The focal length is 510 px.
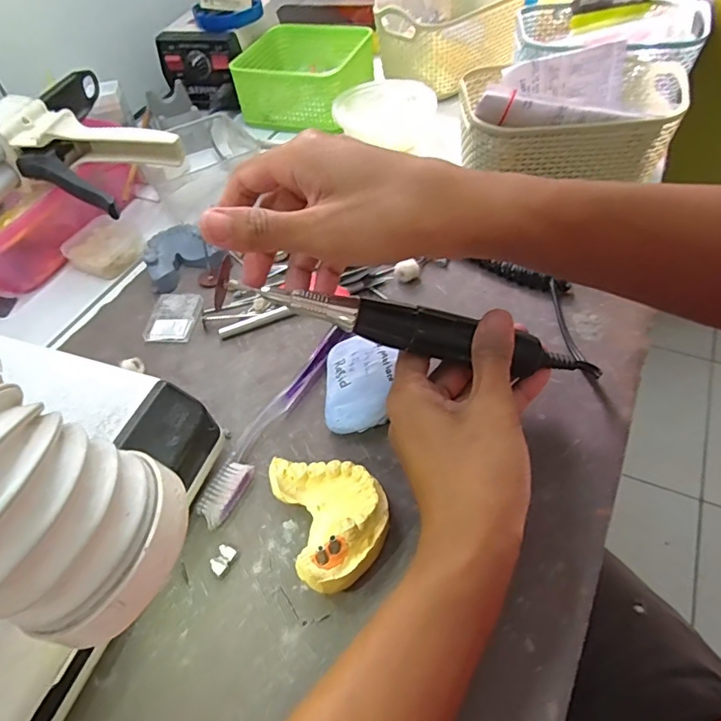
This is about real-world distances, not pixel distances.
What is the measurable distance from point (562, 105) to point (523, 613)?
0.34 meters

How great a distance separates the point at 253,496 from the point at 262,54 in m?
0.53

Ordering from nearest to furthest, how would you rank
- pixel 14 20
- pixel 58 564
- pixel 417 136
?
1. pixel 58 564
2. pixel 417 136
3. pixel 14 20

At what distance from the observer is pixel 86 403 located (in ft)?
0.86

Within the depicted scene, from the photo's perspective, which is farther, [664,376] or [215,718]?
[664,376]

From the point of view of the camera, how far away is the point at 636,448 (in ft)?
3.80

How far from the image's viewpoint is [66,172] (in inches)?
15.57

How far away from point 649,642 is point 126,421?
553 mm

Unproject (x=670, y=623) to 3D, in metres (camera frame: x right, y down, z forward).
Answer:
(0.330, 0.280, 0.539)

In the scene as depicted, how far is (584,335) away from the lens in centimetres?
35.9

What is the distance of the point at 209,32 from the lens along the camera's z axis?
56.1 centimetres

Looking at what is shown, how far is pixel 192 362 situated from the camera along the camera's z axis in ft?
1.20

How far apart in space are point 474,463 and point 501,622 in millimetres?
87

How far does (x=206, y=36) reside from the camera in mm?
557

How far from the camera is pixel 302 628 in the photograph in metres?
0.25

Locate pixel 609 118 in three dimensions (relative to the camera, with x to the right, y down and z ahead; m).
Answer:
(0.184, -0.180, 0.375)

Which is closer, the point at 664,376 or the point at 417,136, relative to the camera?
the point at 417,136

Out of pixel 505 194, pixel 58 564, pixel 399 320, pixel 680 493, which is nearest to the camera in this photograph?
pixel 58 564

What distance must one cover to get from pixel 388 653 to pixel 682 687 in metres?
0.46

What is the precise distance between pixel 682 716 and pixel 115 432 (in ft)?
1.81

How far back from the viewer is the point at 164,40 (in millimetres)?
565

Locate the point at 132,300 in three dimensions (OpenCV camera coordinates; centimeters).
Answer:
(-18.7, -4.9, 41.5)

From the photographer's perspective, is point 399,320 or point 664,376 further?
point 664,376
